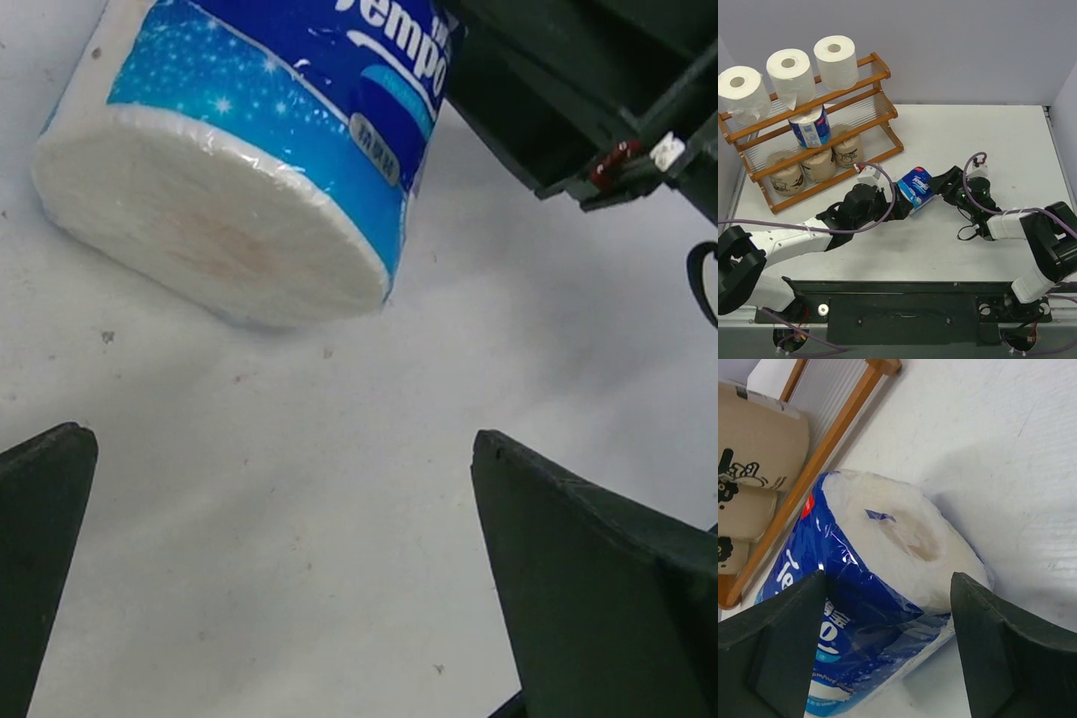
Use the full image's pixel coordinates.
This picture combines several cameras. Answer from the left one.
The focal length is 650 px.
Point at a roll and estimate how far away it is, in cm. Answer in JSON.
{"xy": [239, 166], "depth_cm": 15.0}
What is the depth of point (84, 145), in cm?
16.2
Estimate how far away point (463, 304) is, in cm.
32.5
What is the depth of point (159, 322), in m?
0.239
